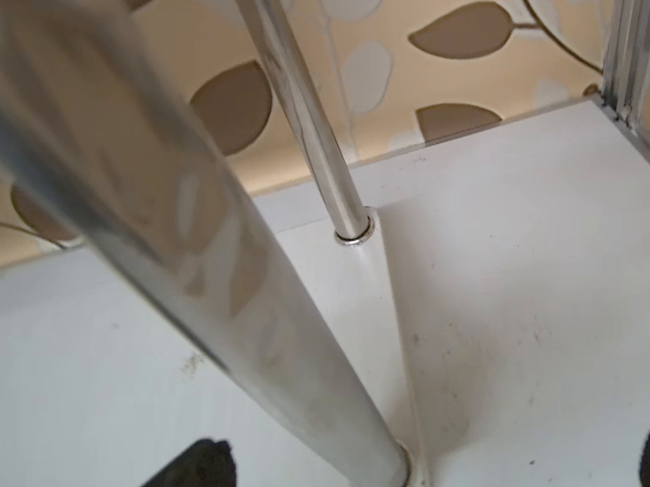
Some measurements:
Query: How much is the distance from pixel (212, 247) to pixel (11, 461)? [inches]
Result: 10.6
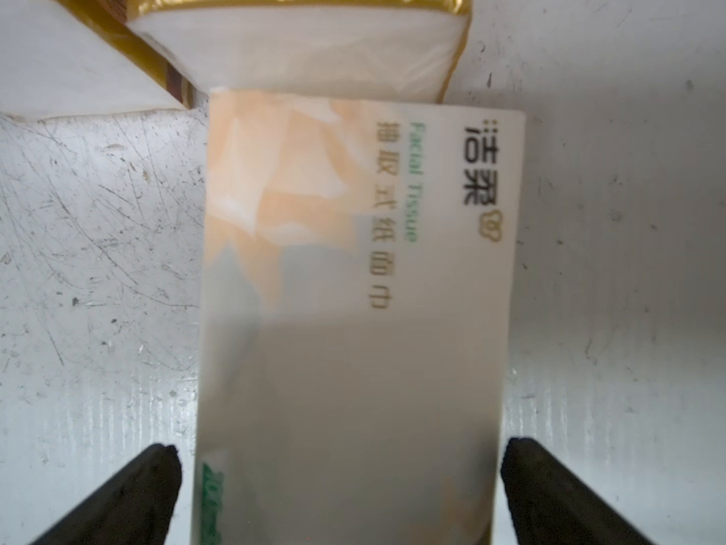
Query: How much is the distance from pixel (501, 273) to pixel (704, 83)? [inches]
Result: 5.4
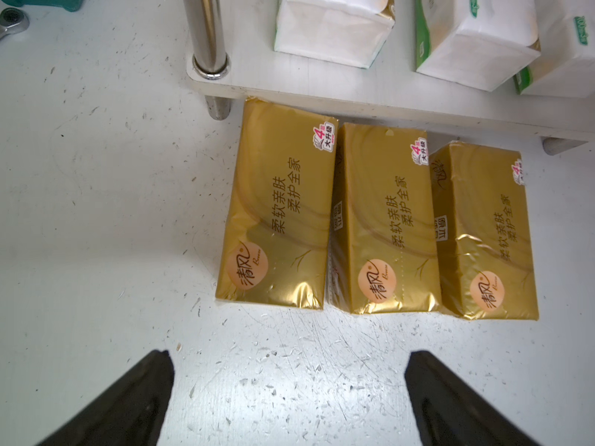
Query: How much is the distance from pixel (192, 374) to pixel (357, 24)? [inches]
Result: 12.2
